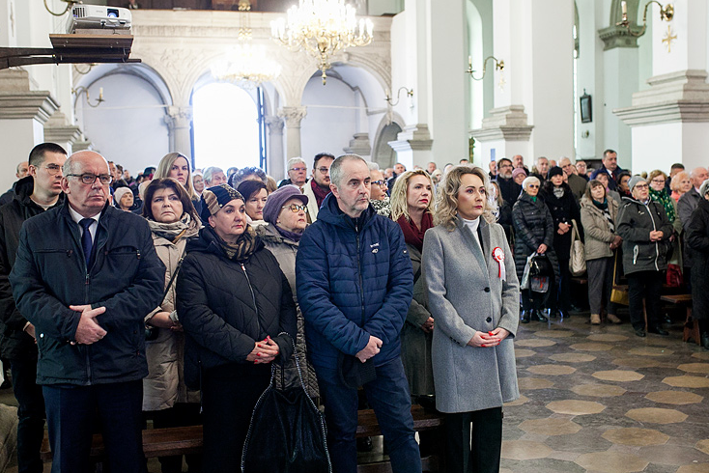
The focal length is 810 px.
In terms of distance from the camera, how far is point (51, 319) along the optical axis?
10.3 feet

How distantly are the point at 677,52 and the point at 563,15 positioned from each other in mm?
3050

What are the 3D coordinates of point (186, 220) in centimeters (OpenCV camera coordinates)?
(-86, -8, 420)

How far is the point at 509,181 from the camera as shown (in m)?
10.4

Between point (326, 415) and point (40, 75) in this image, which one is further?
point (40, 75)

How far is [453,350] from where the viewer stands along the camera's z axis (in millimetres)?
3605

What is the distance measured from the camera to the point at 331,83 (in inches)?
923

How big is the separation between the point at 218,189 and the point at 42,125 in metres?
5.05

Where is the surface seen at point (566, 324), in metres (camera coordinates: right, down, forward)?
(2.19, 0.91, 8.28)

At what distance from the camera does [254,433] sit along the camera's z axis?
11.3 ft

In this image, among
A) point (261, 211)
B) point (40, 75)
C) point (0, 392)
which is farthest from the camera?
point (40, 75)

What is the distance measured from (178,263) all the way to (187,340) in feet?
1.92

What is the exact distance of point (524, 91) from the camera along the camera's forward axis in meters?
12.0

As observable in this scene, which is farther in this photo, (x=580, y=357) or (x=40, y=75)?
(x=40, y=75)

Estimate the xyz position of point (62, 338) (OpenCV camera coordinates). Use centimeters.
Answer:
(-114, 40, 319)

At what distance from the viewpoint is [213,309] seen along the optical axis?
3502 mm

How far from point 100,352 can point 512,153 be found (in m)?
9.52

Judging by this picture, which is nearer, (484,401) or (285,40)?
(484,401)

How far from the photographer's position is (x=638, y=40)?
1941 centimetres

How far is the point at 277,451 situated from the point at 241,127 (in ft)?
70.8

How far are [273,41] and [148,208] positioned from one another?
600 inches

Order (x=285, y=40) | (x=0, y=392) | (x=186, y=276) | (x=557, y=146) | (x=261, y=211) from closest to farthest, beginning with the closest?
(x=186, y=276), (x=261, y=211), (x=0, y=392), (x=557, y=146), (x=285, y=40)

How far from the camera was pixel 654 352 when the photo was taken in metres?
6.80
